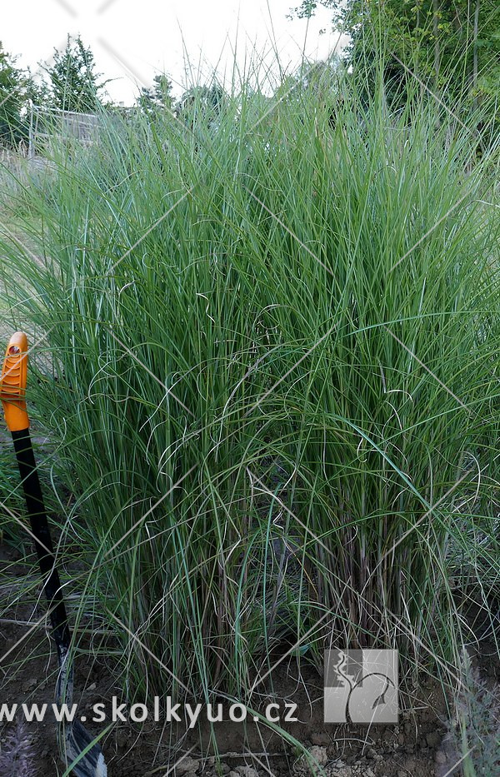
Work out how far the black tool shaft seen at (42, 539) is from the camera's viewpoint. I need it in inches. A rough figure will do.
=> 74 inches
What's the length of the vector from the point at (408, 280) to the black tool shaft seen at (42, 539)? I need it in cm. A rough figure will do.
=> 108 centimeters
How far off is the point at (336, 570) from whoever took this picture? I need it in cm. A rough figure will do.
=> 202 centimeters
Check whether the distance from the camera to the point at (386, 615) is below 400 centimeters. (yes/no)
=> Yes
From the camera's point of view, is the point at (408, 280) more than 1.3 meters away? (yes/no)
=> Yes
